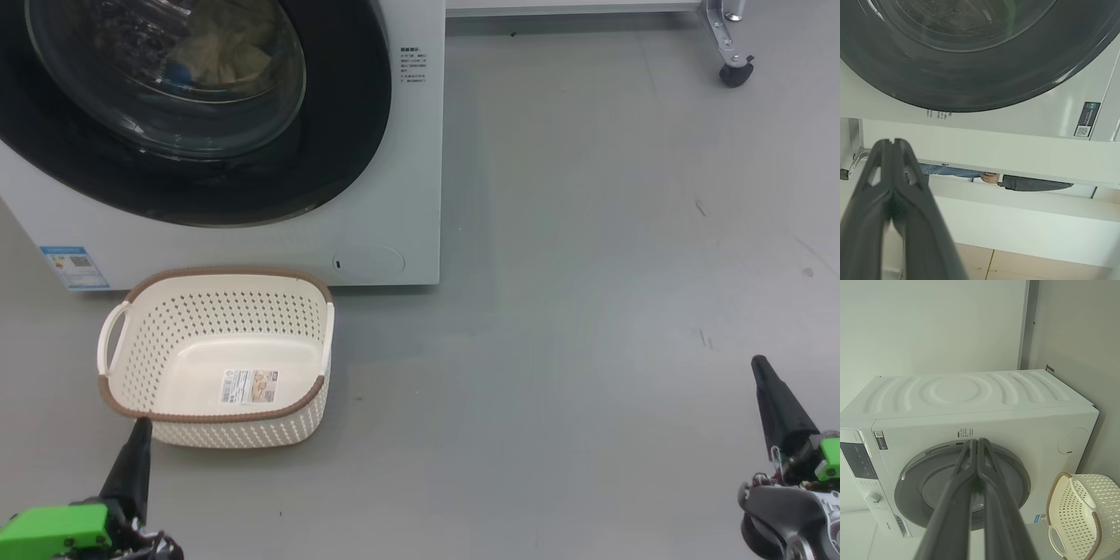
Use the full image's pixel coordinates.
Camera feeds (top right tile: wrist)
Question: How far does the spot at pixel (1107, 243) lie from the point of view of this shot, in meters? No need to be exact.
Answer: The depth is 4.59 m.

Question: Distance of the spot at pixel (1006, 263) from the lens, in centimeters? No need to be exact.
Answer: Close to 493 cm.

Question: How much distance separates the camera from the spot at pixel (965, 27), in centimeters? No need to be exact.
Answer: Close to 51 cm.

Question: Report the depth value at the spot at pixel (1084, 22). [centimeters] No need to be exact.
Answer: I'd say 48 cm.

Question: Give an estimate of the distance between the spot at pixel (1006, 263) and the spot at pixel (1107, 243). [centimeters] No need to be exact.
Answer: Approximately 136 cm.

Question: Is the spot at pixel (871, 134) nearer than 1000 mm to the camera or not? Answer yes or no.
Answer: no

